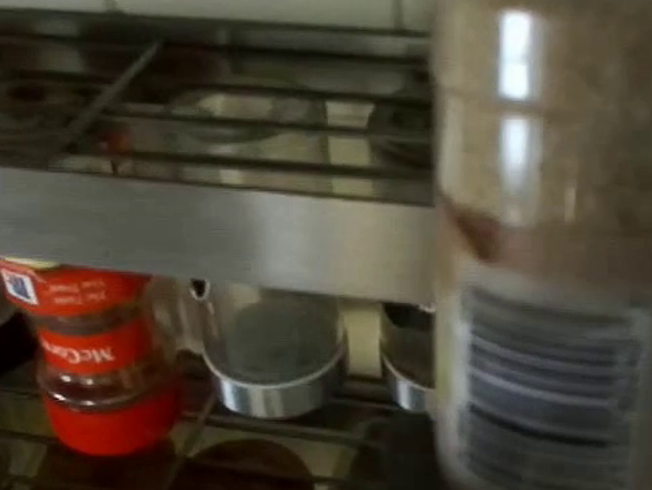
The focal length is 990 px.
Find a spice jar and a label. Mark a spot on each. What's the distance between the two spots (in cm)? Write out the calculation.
Spice jar: pixel (105, 372), depth ≈ 29.8 cm
Label: pixel (57, 291), depth ≈ 27.0 cm
Gap in the image plane ≈ 2.3 cm
Depth gap = 29.8 − 27.0 = 2.8 cm
Total distance = √(gap in the image plane² + depth gap²) = √(2.3² + 2.8²) = 3.6 cm
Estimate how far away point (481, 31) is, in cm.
10.6
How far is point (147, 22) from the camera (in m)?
0.274
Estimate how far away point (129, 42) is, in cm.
27.8
